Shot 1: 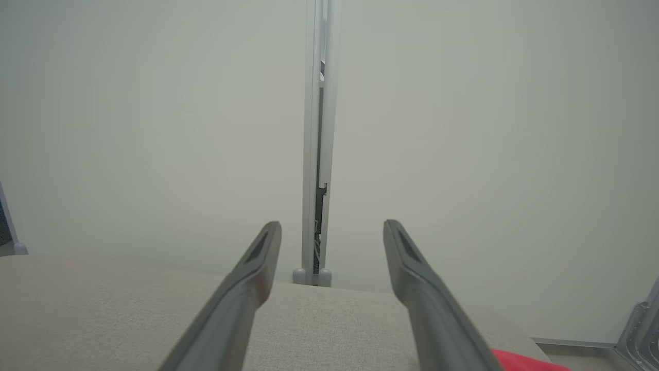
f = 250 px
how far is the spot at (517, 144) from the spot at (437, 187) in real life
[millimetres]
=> 215 mm.
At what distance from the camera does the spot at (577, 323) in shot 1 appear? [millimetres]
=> 701 mm.
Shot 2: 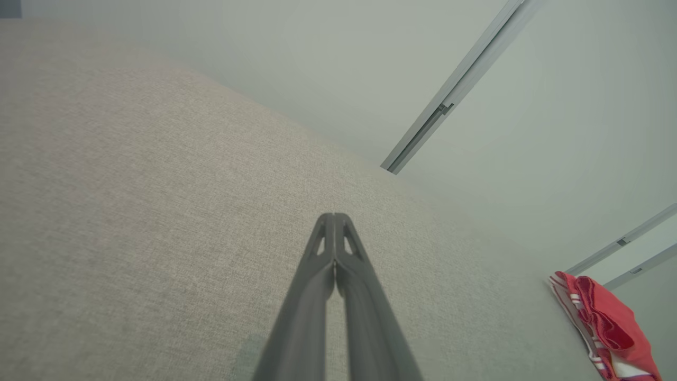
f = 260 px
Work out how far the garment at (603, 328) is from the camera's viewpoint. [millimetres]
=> 372 mm.
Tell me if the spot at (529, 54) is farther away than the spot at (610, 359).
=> Yes.
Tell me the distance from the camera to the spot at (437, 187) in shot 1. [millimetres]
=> 659 mm.
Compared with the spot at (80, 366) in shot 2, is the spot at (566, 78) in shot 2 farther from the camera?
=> Yes.
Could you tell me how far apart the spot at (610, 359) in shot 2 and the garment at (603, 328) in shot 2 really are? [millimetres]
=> 42 mm.
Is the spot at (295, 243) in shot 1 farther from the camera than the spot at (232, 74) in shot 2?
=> Yes.
